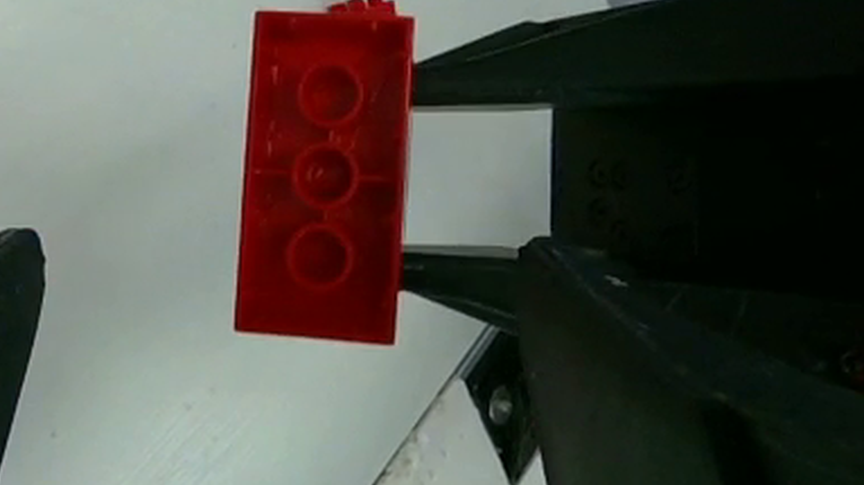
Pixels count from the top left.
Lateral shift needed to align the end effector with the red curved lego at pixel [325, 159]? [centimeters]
0.9 cm right
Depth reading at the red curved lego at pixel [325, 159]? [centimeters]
approximately 17.0 cm
